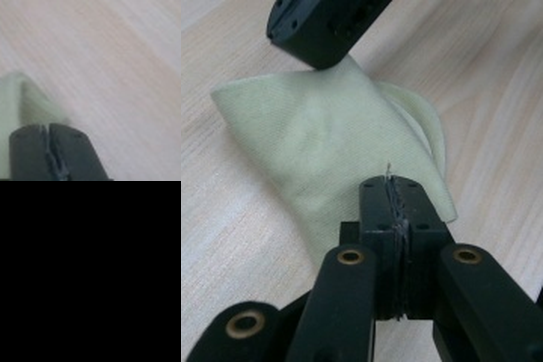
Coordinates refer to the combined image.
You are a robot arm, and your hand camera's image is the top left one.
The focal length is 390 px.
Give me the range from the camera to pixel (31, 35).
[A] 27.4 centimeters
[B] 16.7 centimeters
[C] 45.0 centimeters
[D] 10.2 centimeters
[B]
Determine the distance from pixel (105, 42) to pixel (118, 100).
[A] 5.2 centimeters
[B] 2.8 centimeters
[B]
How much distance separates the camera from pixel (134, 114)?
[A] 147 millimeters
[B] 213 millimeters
[A]
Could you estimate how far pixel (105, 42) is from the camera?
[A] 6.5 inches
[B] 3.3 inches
[A]
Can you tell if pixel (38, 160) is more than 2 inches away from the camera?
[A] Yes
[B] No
[A]
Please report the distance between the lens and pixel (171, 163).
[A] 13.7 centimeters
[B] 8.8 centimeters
[A]
